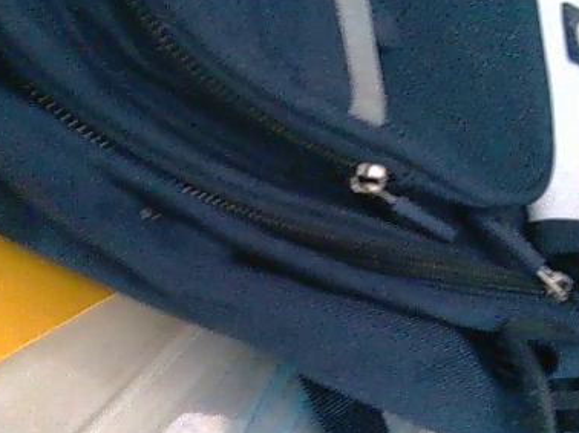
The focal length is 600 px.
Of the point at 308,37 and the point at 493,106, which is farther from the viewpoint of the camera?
the point at 493,106

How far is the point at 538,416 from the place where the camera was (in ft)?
0.459

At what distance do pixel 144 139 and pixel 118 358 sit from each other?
0.059 metres

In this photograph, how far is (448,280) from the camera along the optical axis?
147mm

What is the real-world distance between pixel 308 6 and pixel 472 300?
78mm

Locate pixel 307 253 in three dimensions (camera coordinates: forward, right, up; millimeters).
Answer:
(129, 4, -8)

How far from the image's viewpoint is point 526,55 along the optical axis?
0.182 m

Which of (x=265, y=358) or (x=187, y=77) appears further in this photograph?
(x=265, y=358)

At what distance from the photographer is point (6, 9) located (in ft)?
0.353

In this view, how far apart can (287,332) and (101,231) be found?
0.042 metres

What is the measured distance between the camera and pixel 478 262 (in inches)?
6.14

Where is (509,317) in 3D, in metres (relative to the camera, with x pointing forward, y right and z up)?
(0.150, 0.055, -0.025)

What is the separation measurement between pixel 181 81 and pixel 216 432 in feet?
0.292

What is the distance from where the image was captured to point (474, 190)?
15.5 centimetres

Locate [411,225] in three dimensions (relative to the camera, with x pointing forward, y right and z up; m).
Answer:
(0.148, 0.030, -0.002)

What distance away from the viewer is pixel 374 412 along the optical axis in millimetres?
166

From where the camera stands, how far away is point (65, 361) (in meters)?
0.139

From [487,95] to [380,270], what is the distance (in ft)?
0.211

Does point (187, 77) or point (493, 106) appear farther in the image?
point (493, 106)

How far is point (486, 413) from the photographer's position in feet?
0.456

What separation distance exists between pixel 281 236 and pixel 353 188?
0.020 m
